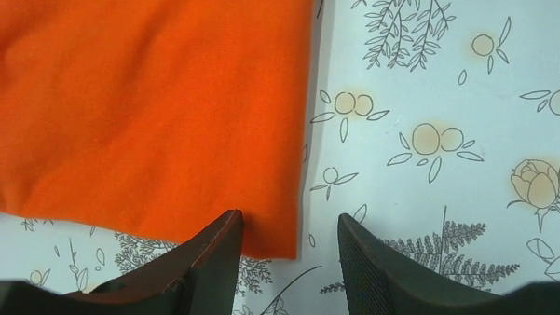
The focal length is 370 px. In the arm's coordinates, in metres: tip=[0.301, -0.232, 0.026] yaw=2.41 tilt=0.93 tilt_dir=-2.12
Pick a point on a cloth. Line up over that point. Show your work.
Cloth: pixel (154, 67)
Spot straight below the gripper: (291, 218)
Offset right in the image ≈ -0.064 m
Offset up in the image ≈ 0.068 m
Image right, in the arm's axes = (cos(yaw), sin(yaw)) = (cos(2.41), sin(2.41)) = (-0.744, 0.668)
Image up, in the arm's axes = (-sin(yaw), cos(yaw)) = (-0.668, -0.744)
Move = offset right × image right + offset up × image up = -0.064 × (-0.744, 0.668) + 0.068 × (-0.668, -0.744) = (0.002, -0.093) m
Goal = tip + move = (0.301, -0.232) + (0.002, -0.093) = (0.303, -0.325) m
Length of the move = √(0.002² + (-0.093)²) = 0.093 m
Lined up to begin with (within 0.02 m)? 0.093 ≥ 0.02, so no
